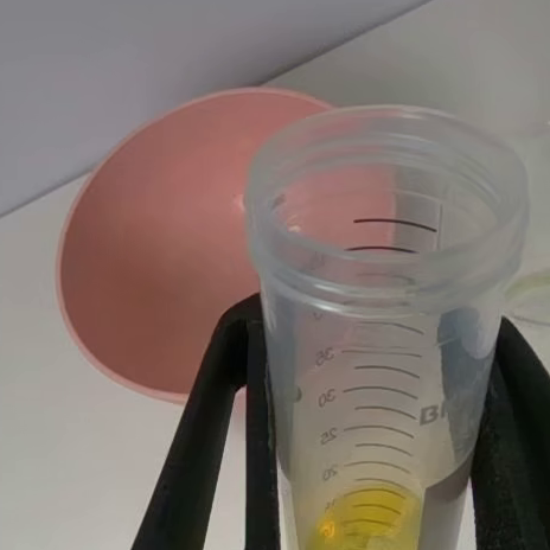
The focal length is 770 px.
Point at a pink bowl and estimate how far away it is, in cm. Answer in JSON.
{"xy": [155, 270], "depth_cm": 38.3}
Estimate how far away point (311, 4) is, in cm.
41.6
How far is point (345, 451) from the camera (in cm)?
10.5
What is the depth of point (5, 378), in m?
0.425
